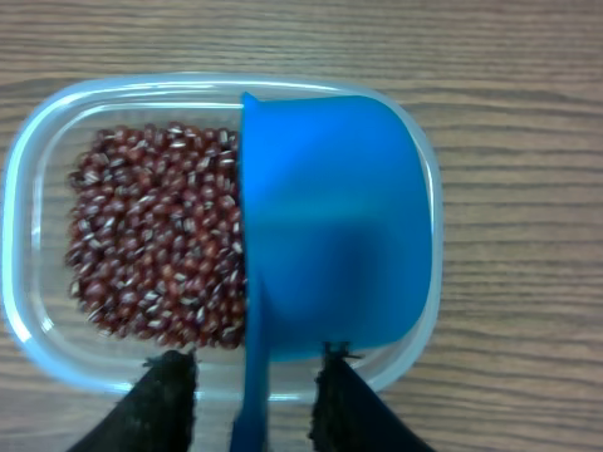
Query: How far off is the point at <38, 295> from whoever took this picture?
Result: Roughly 14.6 cm.
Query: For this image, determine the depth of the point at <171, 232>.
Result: Roughly 16.3 cm.
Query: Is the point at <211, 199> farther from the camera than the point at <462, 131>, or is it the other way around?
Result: the point at <462, 131>
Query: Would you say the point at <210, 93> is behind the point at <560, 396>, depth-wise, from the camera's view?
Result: No.
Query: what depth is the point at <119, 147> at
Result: It's roughly 16.5 cm from the lens.
